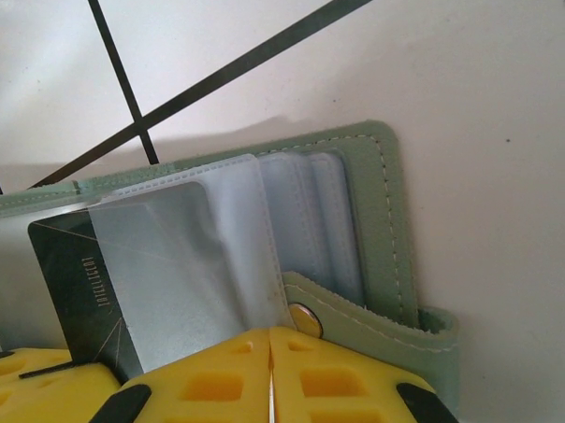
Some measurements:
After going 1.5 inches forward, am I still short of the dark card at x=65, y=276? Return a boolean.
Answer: False
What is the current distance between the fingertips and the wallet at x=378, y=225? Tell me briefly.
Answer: The separation between the fingertips and the wallet at x=378, y=225 measures 42 millimeters.
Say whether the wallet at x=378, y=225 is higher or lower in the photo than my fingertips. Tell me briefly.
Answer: In the photo, the wallet at x=378, y=225 appears higher than the fingertips.
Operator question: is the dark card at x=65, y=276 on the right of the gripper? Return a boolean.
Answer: False
